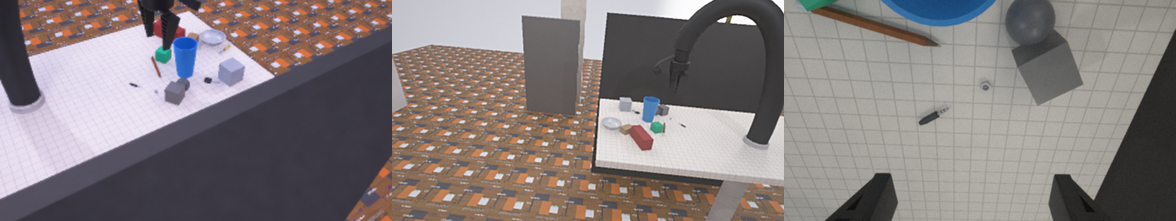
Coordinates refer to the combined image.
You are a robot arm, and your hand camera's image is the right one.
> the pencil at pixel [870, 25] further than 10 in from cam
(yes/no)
No
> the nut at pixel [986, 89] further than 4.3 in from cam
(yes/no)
Yes
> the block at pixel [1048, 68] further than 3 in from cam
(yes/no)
Yes
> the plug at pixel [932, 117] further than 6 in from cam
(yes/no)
Yes
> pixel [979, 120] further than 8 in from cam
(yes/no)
Yes
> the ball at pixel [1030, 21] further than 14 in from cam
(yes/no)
No
